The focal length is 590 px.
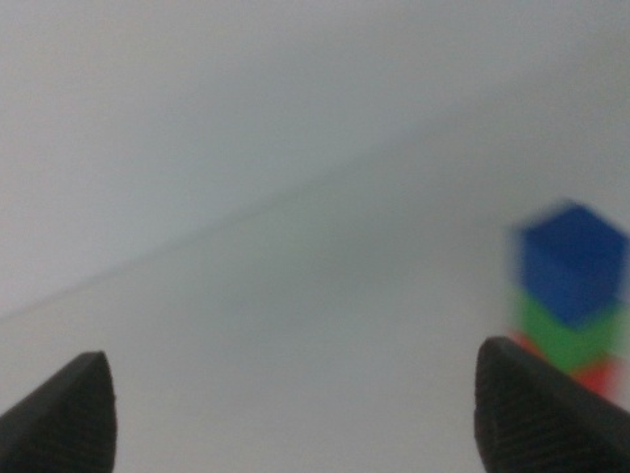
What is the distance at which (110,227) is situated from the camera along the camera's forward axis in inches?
24.87

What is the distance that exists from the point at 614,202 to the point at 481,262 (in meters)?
0.146

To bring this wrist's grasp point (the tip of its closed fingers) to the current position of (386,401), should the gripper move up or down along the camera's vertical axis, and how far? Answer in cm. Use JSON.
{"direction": "down", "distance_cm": 10.6}

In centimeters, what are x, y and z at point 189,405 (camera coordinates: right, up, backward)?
(-11.3, -15.2, -53.0)

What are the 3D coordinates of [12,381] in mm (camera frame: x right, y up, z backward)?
(-309, -148, -595)

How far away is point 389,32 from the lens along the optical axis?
629mm

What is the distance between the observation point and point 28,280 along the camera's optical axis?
0.630 m

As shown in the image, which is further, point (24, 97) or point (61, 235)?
point (61, 235)

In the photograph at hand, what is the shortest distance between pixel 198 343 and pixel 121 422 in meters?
0.100

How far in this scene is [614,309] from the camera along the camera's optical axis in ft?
1.292

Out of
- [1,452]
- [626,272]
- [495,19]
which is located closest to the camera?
[1,452]

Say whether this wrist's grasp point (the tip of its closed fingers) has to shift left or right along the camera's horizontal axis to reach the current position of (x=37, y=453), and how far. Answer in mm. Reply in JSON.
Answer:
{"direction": "left", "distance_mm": 37}

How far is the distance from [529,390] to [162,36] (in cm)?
52.3

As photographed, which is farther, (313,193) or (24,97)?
(313,193)

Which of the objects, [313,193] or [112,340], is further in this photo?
[313,193]

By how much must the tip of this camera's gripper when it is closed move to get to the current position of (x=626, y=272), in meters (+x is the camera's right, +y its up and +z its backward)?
(0.194, 0.007, -0.259)

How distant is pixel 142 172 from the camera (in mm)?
610

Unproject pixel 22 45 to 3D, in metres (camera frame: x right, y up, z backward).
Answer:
(-0.250, 0.164, -0.502)

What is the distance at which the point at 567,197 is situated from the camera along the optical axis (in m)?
0.618

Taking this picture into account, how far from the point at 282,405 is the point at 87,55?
0.354 m

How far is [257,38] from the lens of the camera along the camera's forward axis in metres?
0.580

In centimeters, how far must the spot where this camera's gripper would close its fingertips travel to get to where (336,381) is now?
40.8

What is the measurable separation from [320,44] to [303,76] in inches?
1.44

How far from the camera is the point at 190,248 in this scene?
68.7cm

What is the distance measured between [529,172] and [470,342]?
0.763ft

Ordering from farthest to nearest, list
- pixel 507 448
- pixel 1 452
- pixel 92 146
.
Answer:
pixel 92 146, pixel 507 448, pixel 1 452

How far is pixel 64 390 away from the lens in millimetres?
94
